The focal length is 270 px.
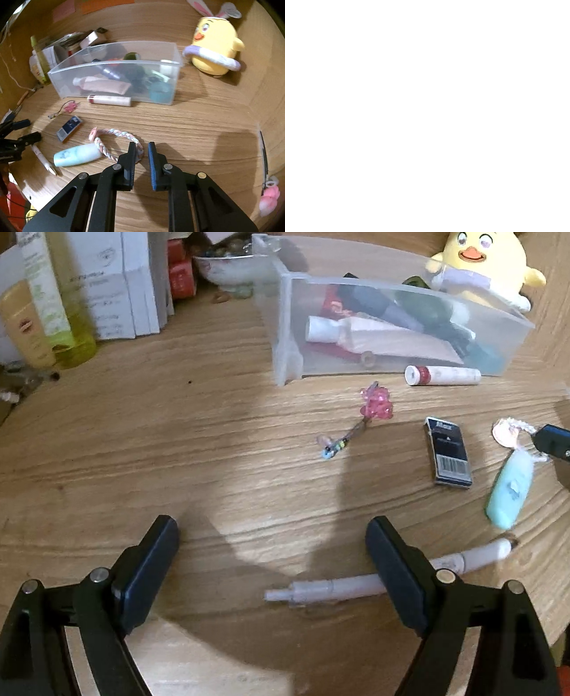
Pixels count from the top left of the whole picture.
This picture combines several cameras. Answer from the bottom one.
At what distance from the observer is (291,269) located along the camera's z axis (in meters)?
0.239

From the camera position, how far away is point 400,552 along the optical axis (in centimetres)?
8.7

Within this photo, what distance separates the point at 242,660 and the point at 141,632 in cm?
4.5

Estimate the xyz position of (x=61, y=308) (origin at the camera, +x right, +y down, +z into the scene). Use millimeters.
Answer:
(-190, -130, 145)

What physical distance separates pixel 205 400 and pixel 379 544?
0.134 m

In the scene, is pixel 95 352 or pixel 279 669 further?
pixel 95 352

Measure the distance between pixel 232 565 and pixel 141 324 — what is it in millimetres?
225

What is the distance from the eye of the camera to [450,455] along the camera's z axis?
144mm

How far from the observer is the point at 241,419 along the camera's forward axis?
161 millimetres

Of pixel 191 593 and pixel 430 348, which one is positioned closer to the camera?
pixel 191 593

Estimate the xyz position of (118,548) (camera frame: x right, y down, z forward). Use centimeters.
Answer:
(-8.0, 4.3, 11.1)

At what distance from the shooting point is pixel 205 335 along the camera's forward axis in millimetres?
216

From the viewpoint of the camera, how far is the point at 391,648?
0.092 meters

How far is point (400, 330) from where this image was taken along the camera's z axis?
15.9 centimetres

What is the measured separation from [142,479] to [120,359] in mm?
137

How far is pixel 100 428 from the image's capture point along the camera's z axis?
0.152 meters
